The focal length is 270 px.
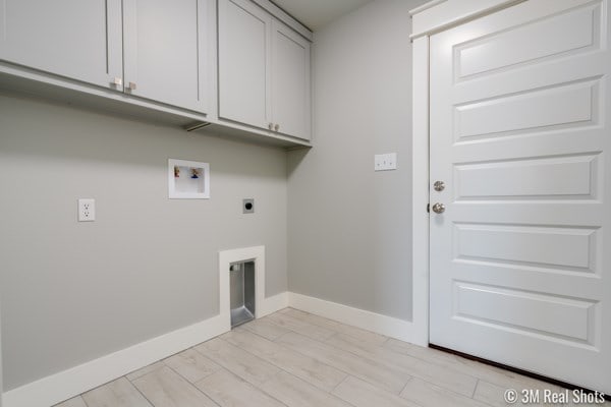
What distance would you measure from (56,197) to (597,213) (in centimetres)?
268

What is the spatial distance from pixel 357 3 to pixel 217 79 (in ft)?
4.07

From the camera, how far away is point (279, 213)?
256 centimetres

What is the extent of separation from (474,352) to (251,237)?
1728 millimetres

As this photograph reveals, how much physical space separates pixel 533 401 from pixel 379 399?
0.75m

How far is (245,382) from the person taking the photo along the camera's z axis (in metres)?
1.49

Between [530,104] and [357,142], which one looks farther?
[357,142]

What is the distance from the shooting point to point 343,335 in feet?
6.66

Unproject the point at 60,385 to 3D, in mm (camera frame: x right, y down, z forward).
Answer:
(-1212, 900, 1351)

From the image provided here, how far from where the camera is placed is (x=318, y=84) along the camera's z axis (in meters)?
2.38

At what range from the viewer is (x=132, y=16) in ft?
4.45

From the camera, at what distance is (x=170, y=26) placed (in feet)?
4.91

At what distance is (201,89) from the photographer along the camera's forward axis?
5.32 ft

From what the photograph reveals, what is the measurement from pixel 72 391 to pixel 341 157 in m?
2.17

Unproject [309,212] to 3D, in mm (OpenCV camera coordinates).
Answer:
(32, 78, 2463)

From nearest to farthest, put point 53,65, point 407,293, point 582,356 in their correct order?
point 53,65 → point 582,356 → point 407,293

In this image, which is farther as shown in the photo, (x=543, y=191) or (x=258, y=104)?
(x=258, y=104)

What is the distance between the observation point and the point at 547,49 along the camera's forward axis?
4.74 ft

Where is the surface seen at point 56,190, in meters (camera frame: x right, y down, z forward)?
(-1.24, -0.06, 1.36)

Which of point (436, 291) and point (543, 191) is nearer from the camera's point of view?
point (543, 191)

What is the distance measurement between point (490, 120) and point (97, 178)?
2248mm

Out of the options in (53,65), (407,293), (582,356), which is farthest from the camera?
(407,293)

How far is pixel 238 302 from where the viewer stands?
2320mm
